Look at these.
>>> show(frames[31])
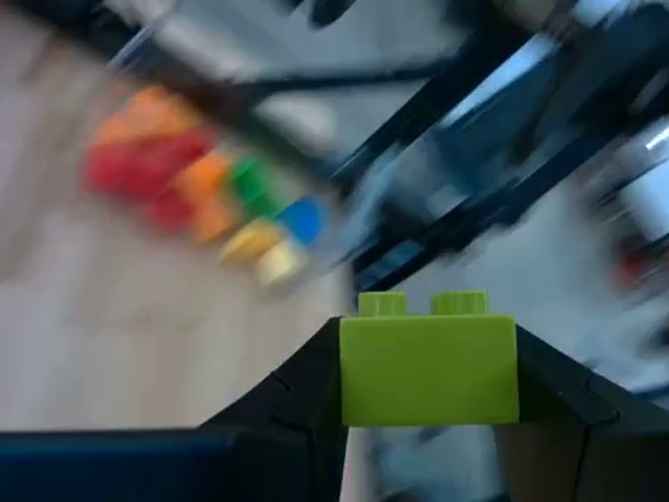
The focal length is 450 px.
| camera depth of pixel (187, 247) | 42.4 cm. |
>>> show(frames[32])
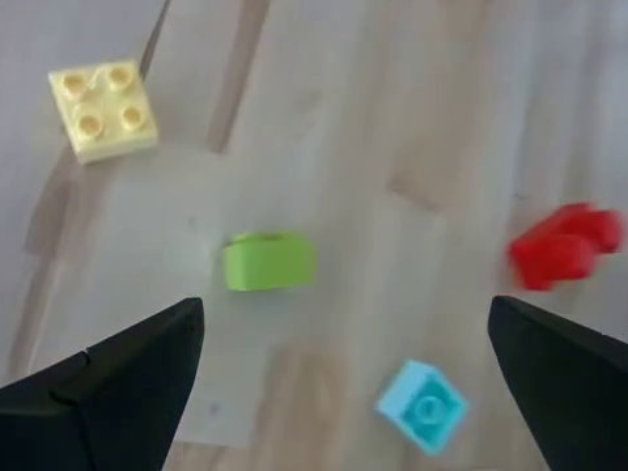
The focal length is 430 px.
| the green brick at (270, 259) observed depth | 17.1 cm. |
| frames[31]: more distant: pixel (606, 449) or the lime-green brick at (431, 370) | The lime-green brick at (431, 370). |
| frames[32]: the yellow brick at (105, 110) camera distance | 16.3 cm. |
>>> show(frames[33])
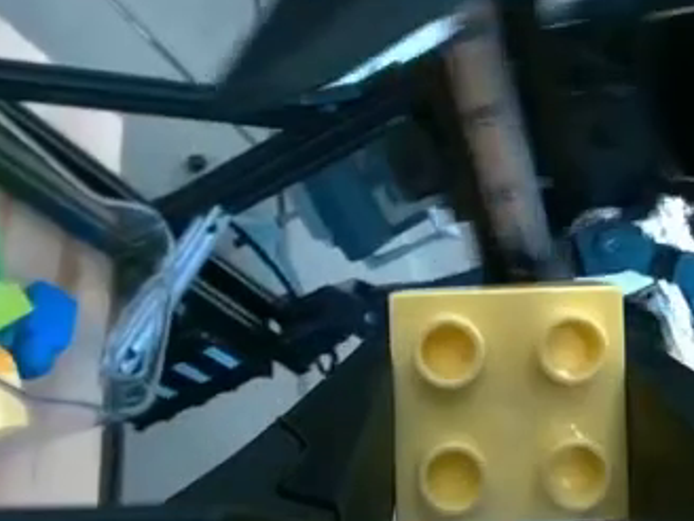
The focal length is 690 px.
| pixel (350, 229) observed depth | 247.2 cm. |
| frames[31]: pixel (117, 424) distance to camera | 30.9 cm. |
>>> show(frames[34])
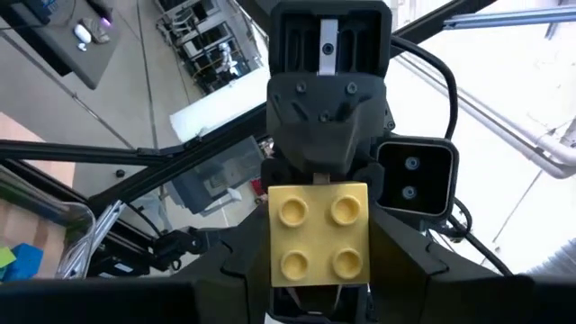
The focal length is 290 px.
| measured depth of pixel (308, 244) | 9.2 cm. |
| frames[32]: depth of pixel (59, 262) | 17.0 cm. |
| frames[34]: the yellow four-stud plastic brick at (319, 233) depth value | 9.3 cm. |
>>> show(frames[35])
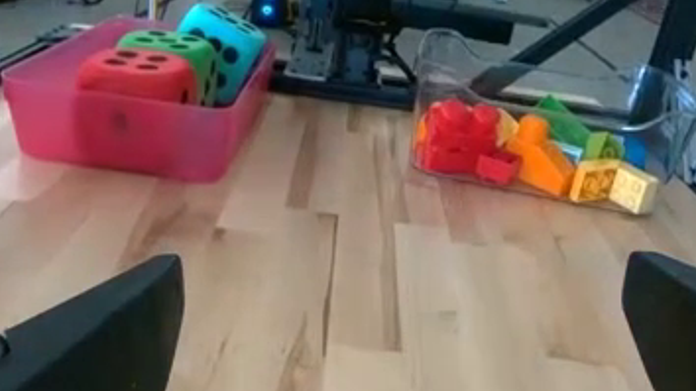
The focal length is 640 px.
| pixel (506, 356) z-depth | 37.5 cm. |
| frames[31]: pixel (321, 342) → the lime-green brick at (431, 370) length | 2.3 cm. |
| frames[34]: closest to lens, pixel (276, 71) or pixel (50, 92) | Pixel (276, 71). |
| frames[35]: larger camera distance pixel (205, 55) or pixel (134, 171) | Pixel (205, 55). |
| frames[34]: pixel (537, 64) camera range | 227.5 cm. |
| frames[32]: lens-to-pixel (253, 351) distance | 19.8 cm. |
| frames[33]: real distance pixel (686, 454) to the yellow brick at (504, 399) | 2.7 cm. |
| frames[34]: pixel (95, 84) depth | 78.1 cm. |
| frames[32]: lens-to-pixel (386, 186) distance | 23.2 cm. |
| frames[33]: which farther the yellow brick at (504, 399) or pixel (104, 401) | Pixel (104, 401). |
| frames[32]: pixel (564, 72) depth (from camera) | 29.6 cm. |
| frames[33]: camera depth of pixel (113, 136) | 67.0 cm. |
